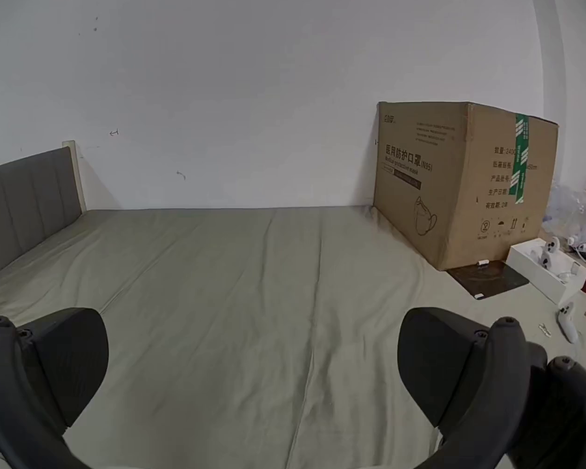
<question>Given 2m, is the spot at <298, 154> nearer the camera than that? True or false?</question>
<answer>True.</answer>
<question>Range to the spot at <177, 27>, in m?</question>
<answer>Roughly 0.811m.</answer>
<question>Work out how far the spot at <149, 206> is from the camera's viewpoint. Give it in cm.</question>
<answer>Roughly 115.5cm.</answer>
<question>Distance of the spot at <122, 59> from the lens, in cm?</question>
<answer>Roughly 82.7cm.</answer>
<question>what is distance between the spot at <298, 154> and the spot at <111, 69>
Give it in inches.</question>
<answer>Roughly 38.3in.</answer>
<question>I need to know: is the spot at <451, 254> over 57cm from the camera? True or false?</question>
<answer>True.</answer>
